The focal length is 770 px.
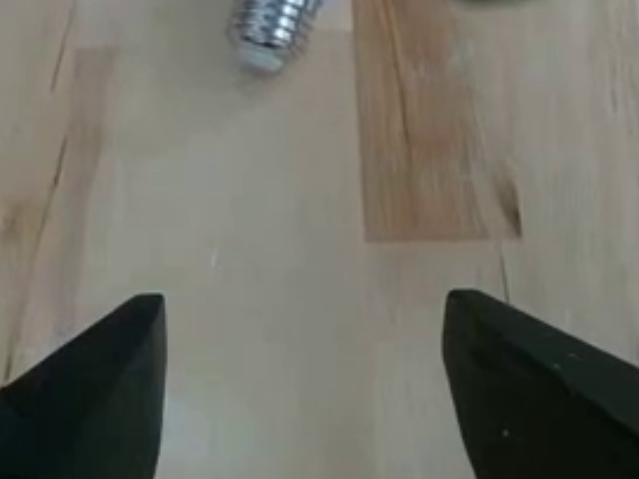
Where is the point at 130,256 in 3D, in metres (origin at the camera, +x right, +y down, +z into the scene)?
(-0.057, 0.005, 0.229)

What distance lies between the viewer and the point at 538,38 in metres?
0.25

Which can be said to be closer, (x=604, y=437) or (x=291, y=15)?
(x=604, y=437)

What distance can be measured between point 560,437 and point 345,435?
14.1 centimetres

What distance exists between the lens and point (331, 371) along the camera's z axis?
22.2 centimetres

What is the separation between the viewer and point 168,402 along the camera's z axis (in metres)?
0.22

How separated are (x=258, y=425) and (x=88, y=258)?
0.233 feet

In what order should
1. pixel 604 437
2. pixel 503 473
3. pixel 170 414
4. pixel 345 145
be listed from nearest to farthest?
pixel 604 437 → pixel 503 473 → pixel 170 414 → pixel 345 145

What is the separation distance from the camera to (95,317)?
0.22 metres

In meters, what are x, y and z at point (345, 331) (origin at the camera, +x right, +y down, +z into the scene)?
(0.007, 0.026, 0.225)

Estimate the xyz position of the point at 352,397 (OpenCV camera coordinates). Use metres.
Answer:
(0.009, 0.044, 0.220)

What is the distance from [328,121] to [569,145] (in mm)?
75

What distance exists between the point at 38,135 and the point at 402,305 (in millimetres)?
126

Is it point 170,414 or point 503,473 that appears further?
point 170,414

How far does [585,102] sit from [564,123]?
0.41 inches

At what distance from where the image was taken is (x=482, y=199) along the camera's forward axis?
0.779 ft

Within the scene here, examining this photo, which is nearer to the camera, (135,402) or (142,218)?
(135,402)

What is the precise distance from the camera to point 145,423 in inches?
3.50

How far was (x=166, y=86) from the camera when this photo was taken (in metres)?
0.25

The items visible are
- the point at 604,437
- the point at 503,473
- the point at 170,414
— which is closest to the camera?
the point at 604,437

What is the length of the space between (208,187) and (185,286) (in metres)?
0.03

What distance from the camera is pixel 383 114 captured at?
245 mm

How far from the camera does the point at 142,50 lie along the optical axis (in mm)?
249
